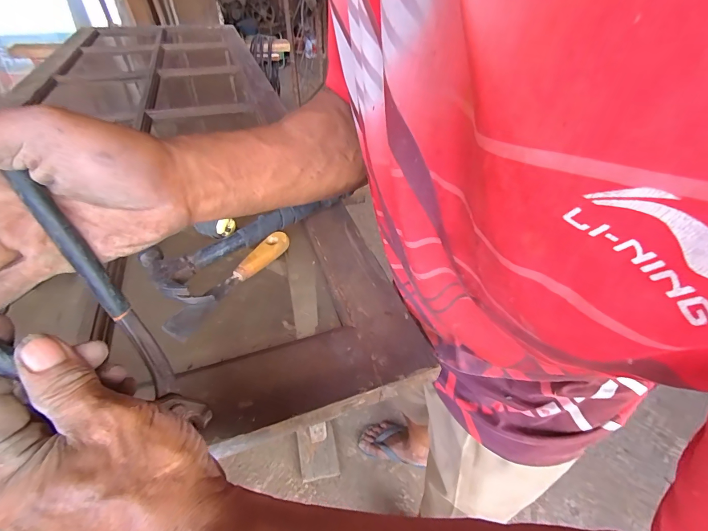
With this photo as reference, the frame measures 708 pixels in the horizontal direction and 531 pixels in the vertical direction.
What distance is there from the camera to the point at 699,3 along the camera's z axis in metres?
0.077

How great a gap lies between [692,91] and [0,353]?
28.7cm

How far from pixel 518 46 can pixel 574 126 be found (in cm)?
3.1

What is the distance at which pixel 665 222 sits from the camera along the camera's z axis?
9.8cm

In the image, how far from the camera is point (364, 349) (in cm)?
30.9

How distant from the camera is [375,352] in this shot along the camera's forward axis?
1.008ft

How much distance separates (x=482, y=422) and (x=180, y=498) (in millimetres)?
336

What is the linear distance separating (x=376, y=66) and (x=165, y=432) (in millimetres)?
243

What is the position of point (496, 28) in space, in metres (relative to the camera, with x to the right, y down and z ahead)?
(0.046, -0.076, 0.106)

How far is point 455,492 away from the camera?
1.481 feet

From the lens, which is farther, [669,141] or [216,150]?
[216,150]

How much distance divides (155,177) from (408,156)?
15.7 centimetres

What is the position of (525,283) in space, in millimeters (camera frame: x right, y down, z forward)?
(78, 8, 150)

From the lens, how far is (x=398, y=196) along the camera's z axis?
0.239 meters

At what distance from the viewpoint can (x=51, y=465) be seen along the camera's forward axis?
149mm

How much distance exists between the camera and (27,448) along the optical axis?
0.154 metres

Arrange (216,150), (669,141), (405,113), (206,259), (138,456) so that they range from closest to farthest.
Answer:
(669,141) → (138,456) → (405,113) → (216,150) → (206,259)

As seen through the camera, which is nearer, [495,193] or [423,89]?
[495,193]

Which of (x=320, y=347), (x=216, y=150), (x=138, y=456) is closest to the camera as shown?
(x=138, y=456)

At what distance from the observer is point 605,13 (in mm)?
89

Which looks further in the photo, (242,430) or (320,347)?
(320,347)

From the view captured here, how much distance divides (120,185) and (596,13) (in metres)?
0.218

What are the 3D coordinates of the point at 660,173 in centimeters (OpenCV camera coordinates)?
(8.5, -2.6, 9.1)
